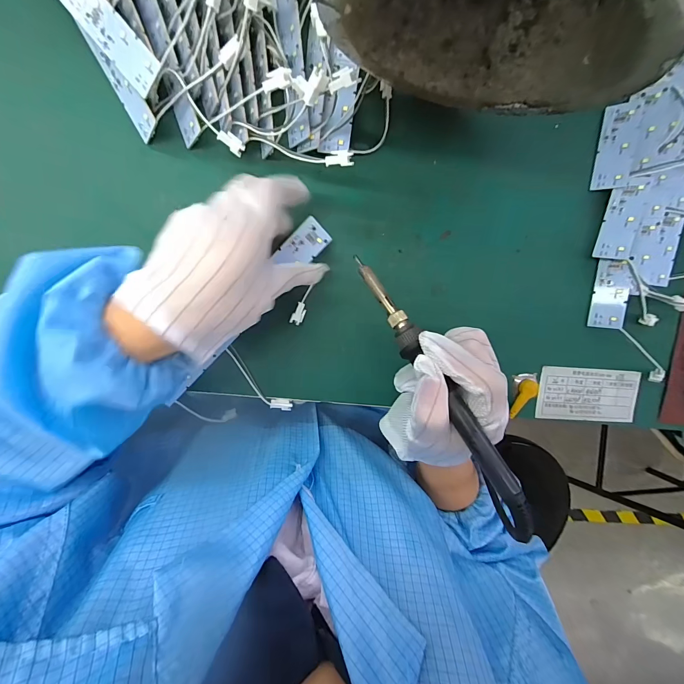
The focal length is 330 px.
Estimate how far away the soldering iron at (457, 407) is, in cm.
20.7
